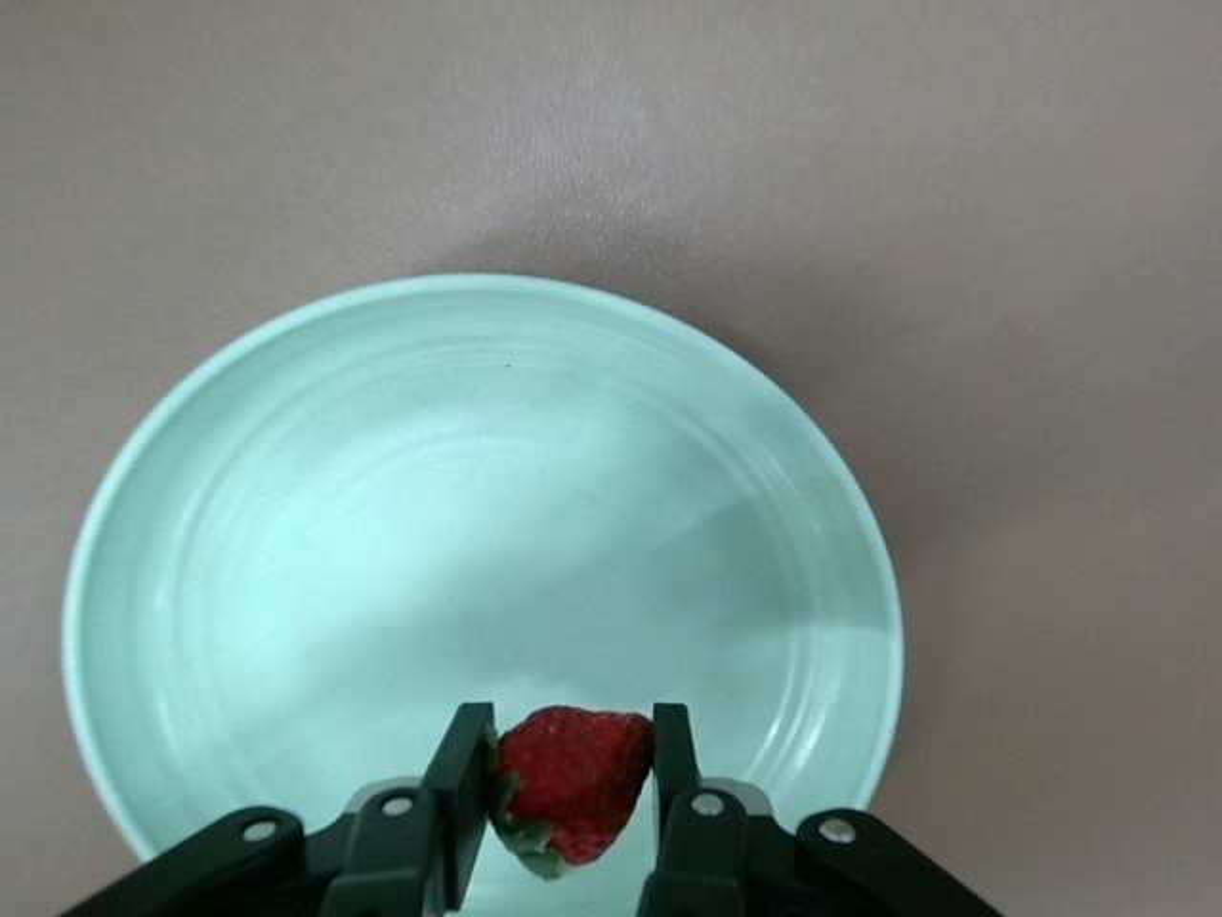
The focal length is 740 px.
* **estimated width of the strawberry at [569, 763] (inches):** 1.0
